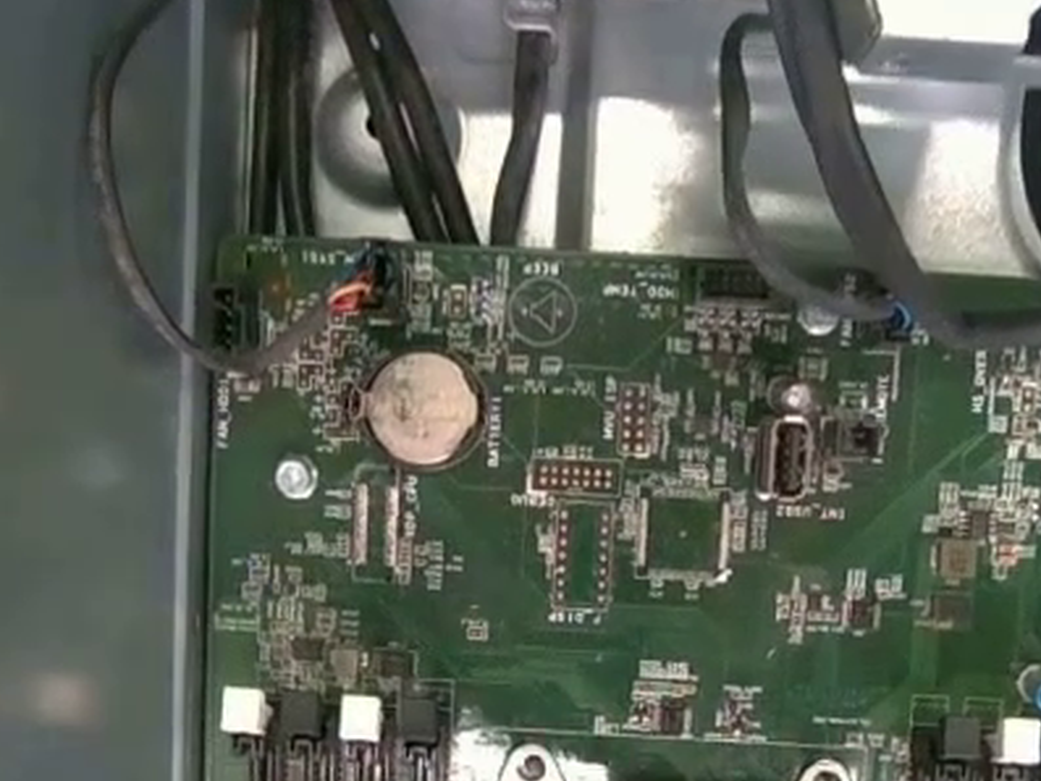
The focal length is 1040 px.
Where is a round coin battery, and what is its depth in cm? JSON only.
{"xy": [420, 410], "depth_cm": 18.9}
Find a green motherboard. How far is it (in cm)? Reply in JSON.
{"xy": [819, 570], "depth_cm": 19.8}
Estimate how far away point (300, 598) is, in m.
0.199
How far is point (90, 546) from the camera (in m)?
0.159
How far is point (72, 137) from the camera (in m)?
0.146
